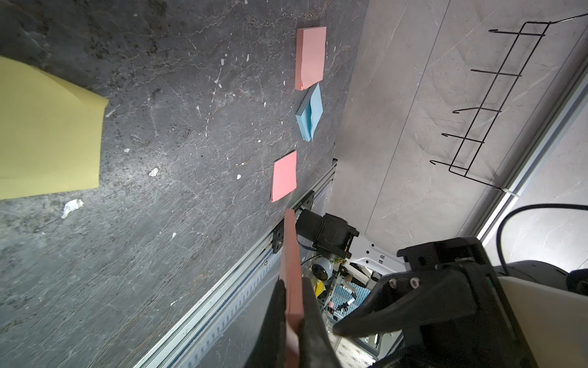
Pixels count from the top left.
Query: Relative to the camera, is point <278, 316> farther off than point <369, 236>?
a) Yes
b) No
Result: b) No
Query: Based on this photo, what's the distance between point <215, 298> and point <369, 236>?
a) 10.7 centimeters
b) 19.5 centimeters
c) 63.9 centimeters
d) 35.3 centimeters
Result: c) 63.9 centimeters
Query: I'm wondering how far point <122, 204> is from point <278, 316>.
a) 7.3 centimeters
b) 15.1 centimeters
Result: b) 15.1 centimeters
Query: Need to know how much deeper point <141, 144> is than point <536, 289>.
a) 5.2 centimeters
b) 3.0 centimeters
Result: a) 5.2 centimeters
